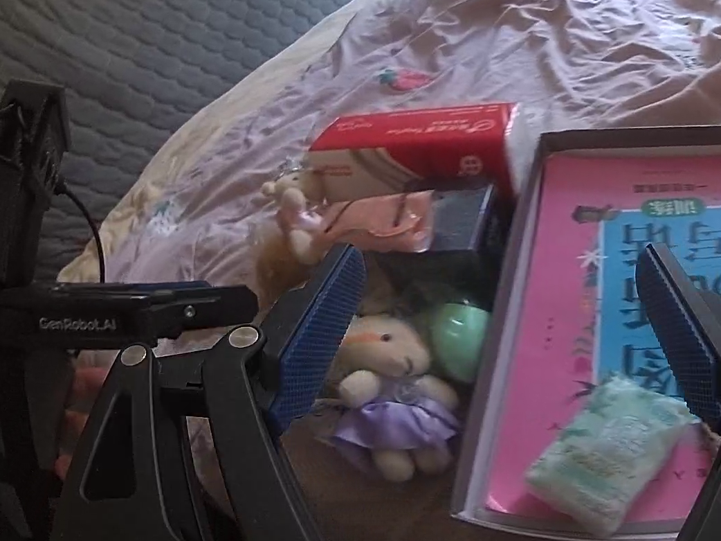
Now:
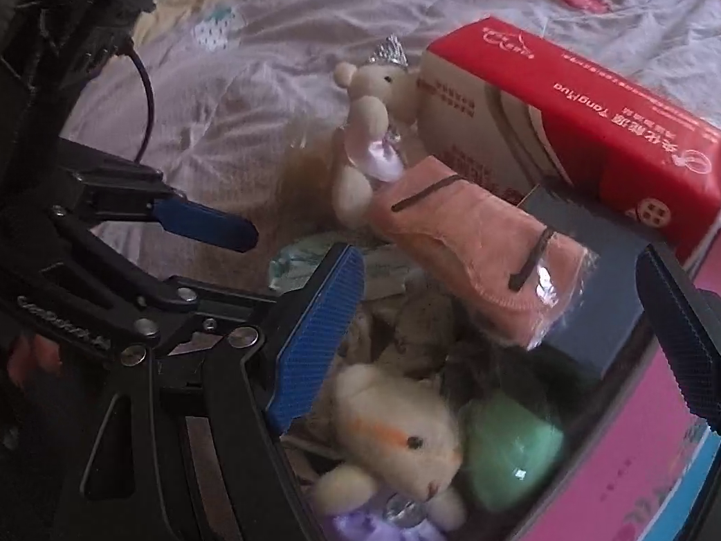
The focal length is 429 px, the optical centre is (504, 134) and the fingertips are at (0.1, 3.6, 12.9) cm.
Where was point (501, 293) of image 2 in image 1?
[390, 230]
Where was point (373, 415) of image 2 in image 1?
[356, 331]
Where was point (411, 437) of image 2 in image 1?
[383, 335]
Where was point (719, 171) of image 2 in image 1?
[500, 121]
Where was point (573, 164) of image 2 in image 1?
[416, 166]
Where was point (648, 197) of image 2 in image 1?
[462, 157]
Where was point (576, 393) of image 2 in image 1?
[477, 280]
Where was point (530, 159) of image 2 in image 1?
[394, 179]
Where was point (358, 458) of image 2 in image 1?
[356, 364]
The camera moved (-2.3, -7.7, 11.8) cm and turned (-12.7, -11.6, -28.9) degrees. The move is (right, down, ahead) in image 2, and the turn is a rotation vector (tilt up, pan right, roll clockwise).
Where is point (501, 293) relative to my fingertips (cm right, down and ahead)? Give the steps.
Match in image 1: (390, 230)
Lens distortion: small
Corrected for the turn = (390, 230) rotated by (12.7, 11.6, 28.9) degrees = (470, 93)
Disparity in y = 93 − 293 = -200 px
Pixels from centre = 93 − 134 = -41 px
Depth = (focal length × move down − pixels from centre × move ahead) ÷ disparity = (429 × (-7.7) − (-41) × 11.8) ÷ (-200) = (-3303.3 − (-483.8)) ÷ (-200) = -2819.5 ÷ (-200) = 14.1 cm
Right of the camera ≈ -0.1 cm
Down from the camera ≈ 5.5 cm
From the fingertips = (right, down, depth) − fingertips = (-0.1, 5.5, 14.1) − (0.1, 3.6, 12.9) = (-0.2, 1.9, 1.2) cm
Would closing now pinch that exact spot? no
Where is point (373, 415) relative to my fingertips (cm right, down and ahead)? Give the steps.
Match in image 1: (356, 331)
Lens distortion: too large to triangulate
Depth by eye ≈ 12.0 cm
Right of the camera ≈ -4.5 cm
Down from the camera ≈ 9.7 cm
From the fingertips = (right, down, depth) − fingertips = (-4.5, 9.7, 12.0) − (0.1, 3.6, 12.9) = (-4.6, 6.1, -0.9) cm
Would closing now pinch that exact spot? no
